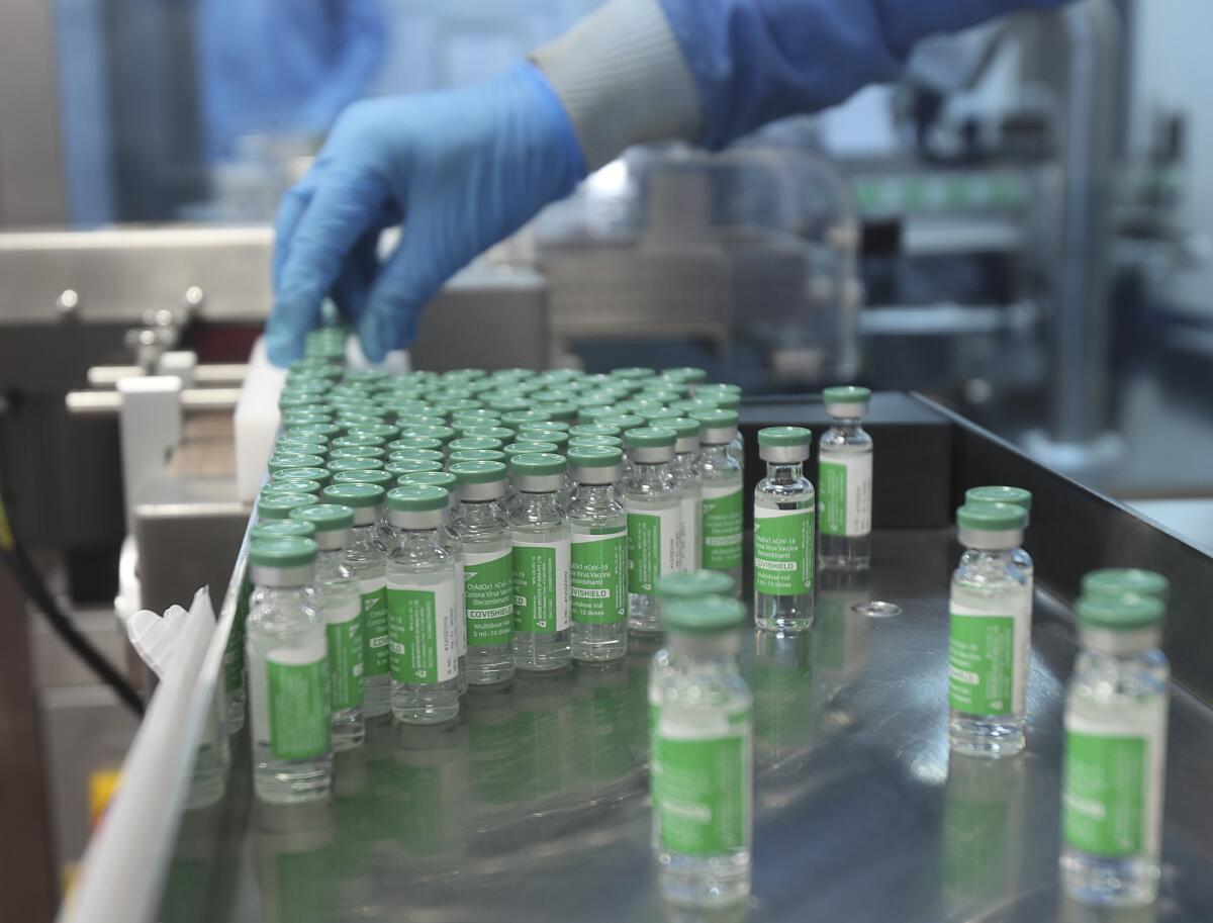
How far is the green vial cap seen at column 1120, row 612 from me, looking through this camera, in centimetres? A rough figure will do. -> 50 cm.
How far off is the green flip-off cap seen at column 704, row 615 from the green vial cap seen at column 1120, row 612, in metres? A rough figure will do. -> 0.10 m.
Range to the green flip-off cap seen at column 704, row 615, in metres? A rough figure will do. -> 0.51 m.
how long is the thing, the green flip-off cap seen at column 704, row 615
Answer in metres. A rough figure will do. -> 0.02 m.
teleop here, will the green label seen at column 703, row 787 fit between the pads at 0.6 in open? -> No.
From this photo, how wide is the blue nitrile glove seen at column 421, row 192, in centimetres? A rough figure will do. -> 9 cm.
